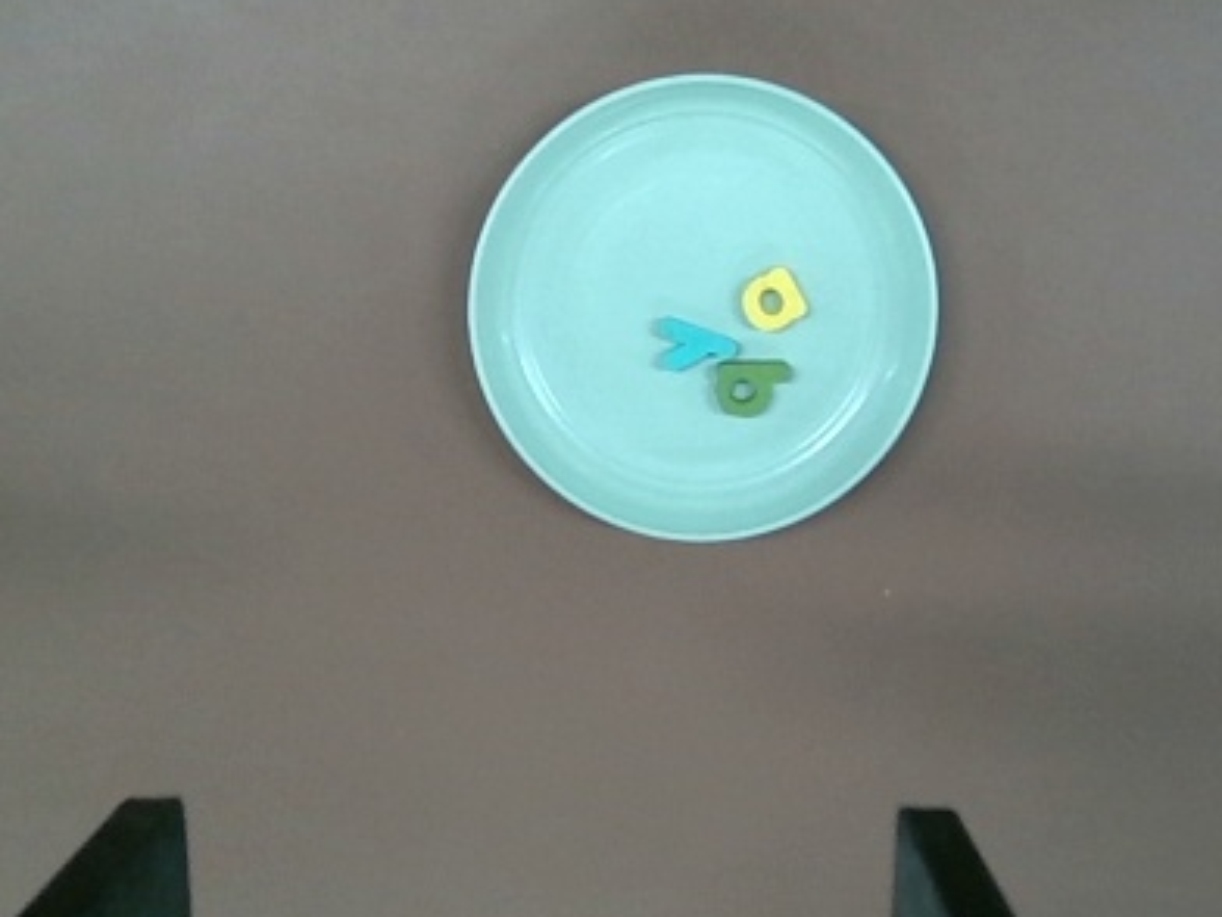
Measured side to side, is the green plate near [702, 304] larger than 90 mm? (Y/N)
Y

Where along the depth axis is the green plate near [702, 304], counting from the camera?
approx. 52.9 cm

